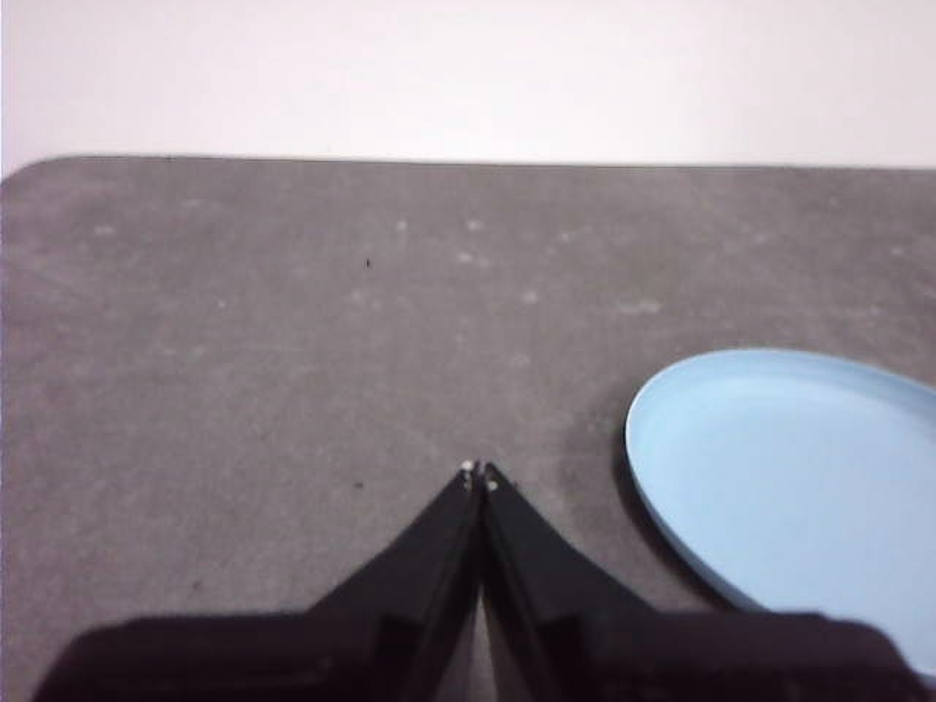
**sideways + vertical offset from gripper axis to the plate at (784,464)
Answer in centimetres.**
right by 15.1 centimetres, down by 9.6 centimetres

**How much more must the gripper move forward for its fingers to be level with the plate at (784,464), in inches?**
6.9 inches

